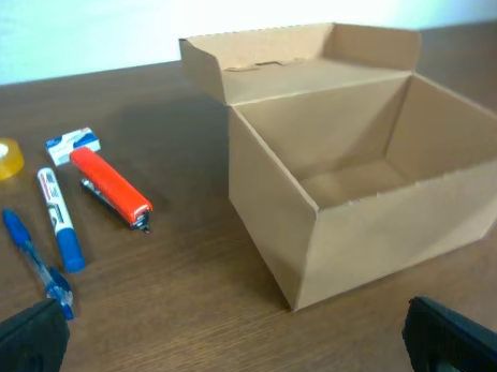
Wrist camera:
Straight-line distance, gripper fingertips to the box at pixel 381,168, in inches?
About 13.1 in
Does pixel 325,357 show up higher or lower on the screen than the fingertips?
Lower
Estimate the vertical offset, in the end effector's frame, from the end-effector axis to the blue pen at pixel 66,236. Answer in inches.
3.4 in down
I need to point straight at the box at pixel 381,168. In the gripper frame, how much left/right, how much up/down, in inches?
6.1 in right, 2.8 in down
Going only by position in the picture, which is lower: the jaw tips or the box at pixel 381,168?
The jaw tips
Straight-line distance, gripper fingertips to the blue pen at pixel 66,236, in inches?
About 9.4 in
